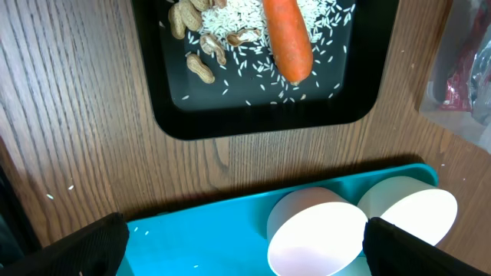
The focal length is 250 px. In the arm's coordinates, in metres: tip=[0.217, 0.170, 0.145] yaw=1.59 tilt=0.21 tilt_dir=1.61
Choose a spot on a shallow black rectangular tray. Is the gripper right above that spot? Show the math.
Shallow black rectangular tray: at (213, 115)
Where the gripper would land: (210, 104)
Gap right in the image ≈ 0.002 m
Gap up in the image ≈ -0.009 m
Image right, in the arm's axes = (cos(yaw), sin(yaw)) = (cos(1.59), sin(1.59)) = (-0.019, 1.000)
Image up, in the arm's axes = (-sin(yaw), cos(yaw)) = (-1.000, -0.019)
Move = gap right × image right + gap up × image up = 0.002 × (-0.019, 1.000) + (-0.009) × (-1.000, -0.019) = (0.009, 0.002) m
Goal = tip + move = (0.217, 0.170) + (0.009, 0.002) = (0.226, 0.172) m
Length of the move = √(0.009² + 0.002²) = 0.009 m
Lined up (within 0.02 m)? 0.009 < 0.02, so yes
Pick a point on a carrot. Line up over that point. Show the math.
Carrot: at (288, 34)
Where the gripper would land: (210, 104)
Gap right in the image ≈ 0.059 m
Gap up in the image ≈ 0.061 m
Image right, in the arm's axes = (cos(yaw), sin(yaw)) = (cos(1.59), sin(1.59)) = (-0.019, 1.000)
Image up, in the arm's axes = (-sin(yaw), cos(yaw)) = (-1.000, -0.019)
Move = gap right × image right + gap up × image up = 0.059 × (-0.019, 1.000) + 0.061 × (-1.000, -0.019) = (-0.062, 0.058) m
Goal = tip + move = (0.217, 0.170) + (-0.062, 0.058) = (0.155, 0.228) m
Length of the move = √((-0.062)² + 0.058²) = 0.085 m
Lined up to begin with (within 0.02 m)? 0.085 ≥ 0.02, so no
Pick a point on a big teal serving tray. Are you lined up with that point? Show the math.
Big teal serving tray: at (203, 240)
Where the gripper would land: (210, 104)
Gap right in the image ≈ -0.016 m
Gap up in the image ≈ -0.171 m
Image right, in the arm's axes = (cos(yaw), sin(yaw)) = (cos(1.59), sin(1.59)) = (-0.019, 1.000)
Image up, in the arm's axes = (-sin(yaw), cos(yaw)) = (-1.000, -0.019)
Move = gap right × image right + gap up × image up = -0.016 × (-0.019, 1.000) + (-0.171) × (-1.000, -0.019) = (0.171, -0.013) m
Goal = tip + move = (0.217, 0.170) + (0.171, -0.013) = (0.388, 0.157) m
Length of the move = √(0.171² + (-0.013)²) = 0.171 m
Lined up (within 0.02 m)? 0.171 ≥ 0.02, so no
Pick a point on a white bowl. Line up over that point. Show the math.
White bowl: at (416, 206)
Where the gripper would land: (210, 104)
Gap right in the image ≈ 0.224 m
Gap up in the image ≈ -0.118 m
Image right, in the arm's axes = (cos(yaw), sin(yaw)) = (cos(1.59), sin(1.59)) = (-0.019, 1.000)
Image up, in the arm's axes = (-sin(yaw), cos(yaw)) = (-1.000, -0.019)
Move = gap right × image right + gap up × image up = 0.224 × (-0.019, 1.000) + (-0.118) × (-1.000, -0.019) = (0.114, 0.226) m
Goal = tip + move = (0.217, 0.170) + (0.114, 0.226) = (0.331, 0.396) m
Length of the move = √(0.114² + 0.226²) = 0.253 m
Lined up to begin with (within 0.02 m)? 0.253 ≥ 0.02, so no
